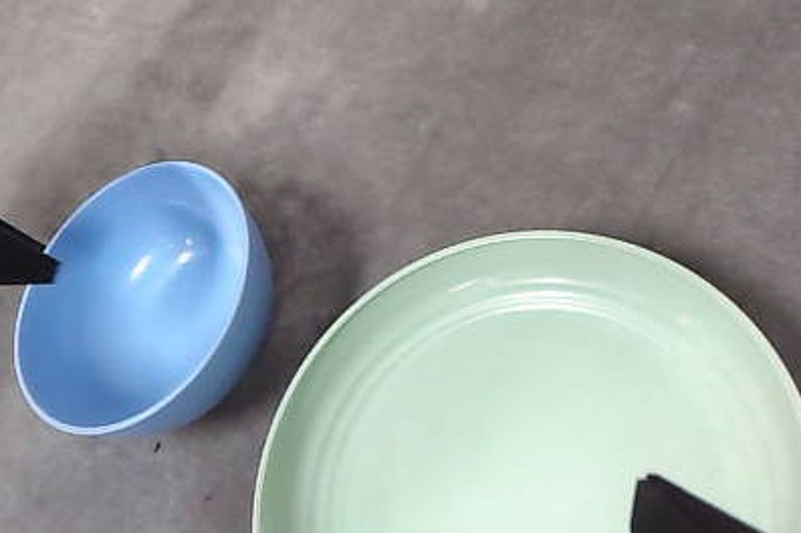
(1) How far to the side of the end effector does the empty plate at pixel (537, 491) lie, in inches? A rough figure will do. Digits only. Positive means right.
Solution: 3
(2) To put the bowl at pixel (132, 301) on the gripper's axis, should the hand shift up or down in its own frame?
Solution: down
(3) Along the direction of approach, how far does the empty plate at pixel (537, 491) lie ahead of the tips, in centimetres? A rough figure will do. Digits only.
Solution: 18
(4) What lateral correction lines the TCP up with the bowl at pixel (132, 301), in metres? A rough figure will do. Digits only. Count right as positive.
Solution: -0.09
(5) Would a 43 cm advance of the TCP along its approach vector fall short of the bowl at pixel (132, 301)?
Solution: No
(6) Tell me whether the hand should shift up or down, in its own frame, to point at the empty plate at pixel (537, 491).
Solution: down
